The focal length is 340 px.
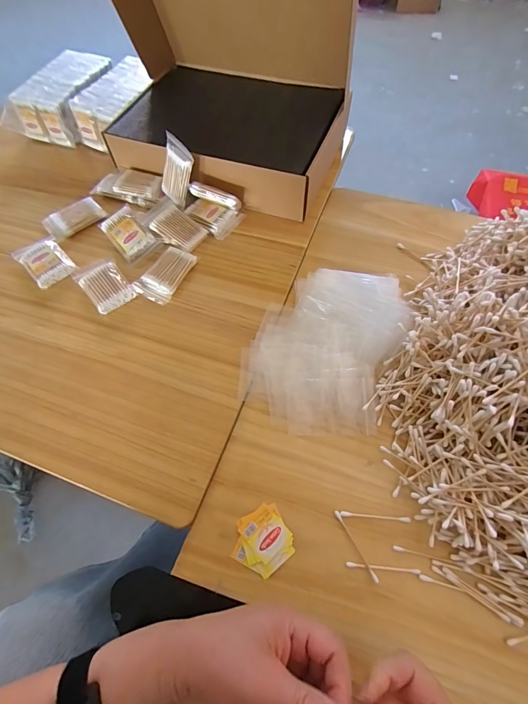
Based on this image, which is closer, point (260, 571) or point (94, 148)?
point (260, 571)

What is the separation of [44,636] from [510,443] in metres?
0.48

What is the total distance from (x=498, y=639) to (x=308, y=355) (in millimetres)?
319

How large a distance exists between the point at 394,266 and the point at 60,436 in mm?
500

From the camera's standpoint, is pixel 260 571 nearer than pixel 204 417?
Yes

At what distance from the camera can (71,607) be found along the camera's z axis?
34.0 centimetres

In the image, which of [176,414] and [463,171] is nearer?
[176,414]

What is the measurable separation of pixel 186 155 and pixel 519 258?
46.6 cm

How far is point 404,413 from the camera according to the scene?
40.0 centimetres

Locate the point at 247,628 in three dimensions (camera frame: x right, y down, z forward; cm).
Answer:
(-1.1, 19.3, 23.8)

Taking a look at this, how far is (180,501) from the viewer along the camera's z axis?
36.4cm

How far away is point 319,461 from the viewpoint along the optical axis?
0.39 m

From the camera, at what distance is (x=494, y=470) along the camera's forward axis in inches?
13.19

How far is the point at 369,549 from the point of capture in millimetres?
345

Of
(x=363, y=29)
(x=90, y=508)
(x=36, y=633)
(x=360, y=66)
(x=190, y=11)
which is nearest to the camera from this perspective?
(x=36, y=633)

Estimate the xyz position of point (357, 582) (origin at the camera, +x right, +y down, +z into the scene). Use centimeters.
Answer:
(9.2, 22.6, 33.3)

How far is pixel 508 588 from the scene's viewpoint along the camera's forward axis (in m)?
0.32

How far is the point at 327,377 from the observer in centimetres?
40.8

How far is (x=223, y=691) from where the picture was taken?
8.34 inches

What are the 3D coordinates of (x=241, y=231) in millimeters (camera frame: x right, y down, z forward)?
(-36, -193, 547)

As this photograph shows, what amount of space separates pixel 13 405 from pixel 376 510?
1.457ft

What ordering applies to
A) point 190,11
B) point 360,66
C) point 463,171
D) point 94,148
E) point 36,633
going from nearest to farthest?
point 36,633
point 190,11
point 94,148
point 463,171
point 360,66

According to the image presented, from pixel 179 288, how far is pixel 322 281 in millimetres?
204
